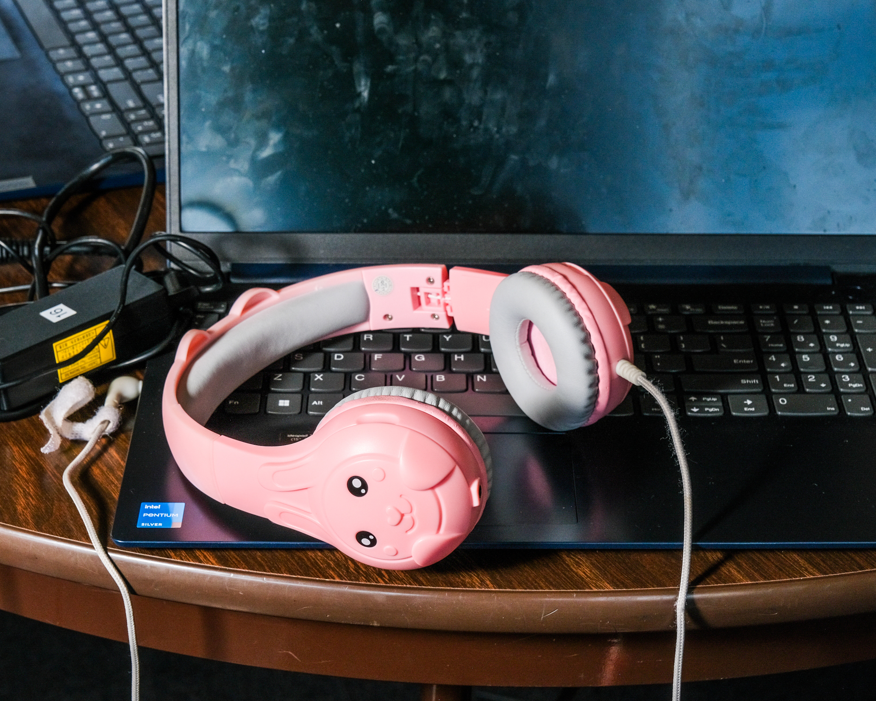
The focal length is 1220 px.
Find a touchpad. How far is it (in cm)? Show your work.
Pixel: (531, 480)
Edge pixels: (522, 524), (539, 434)
Size in the image = √((539 − 522)² + (524 − 434)²) = 92 px
Physical size ≈ 4.3 cm
Distance = focal length × physical size / size in the image = 1220 × 4.3 / 92 = 57.0 cm
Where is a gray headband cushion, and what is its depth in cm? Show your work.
Pixel: (268, 343)
Edge pixels: (177, 397), (362, 285)
Size in the image = √((362 − 177)² + (397 − 285)²) = 216 px
Physical size ≈ 10.7 cm
Distance = focal length × physical size / size in the image = 1220 × 10.7 / 216 = 60.4 cm
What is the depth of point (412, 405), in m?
0.497
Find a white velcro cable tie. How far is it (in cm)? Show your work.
Pixel: (70, 406)
Edge pixels: (45, 426), (116, 406)
Size in the image = √((116 − 45)² + (426 − 406)²) = 74 px
Physical size ≈ 3.6 cm
Distance = focal length × physical size / size in the image = 1220 × 3.6 / 74 = 59.4 cm
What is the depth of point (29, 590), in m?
0.575
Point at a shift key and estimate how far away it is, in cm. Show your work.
Pixel: (722, 384)
Edge pixels: (682, 383), (763, 385)
Size in the image = √((763 − 682)² + (385 − 383)²) = 81 px
Physical size ≈ 4.1 cm
Distance = focal length × physical size / size in the image = 1220 × 4.1 / 81 = 61.8 cm
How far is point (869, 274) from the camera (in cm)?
67.2
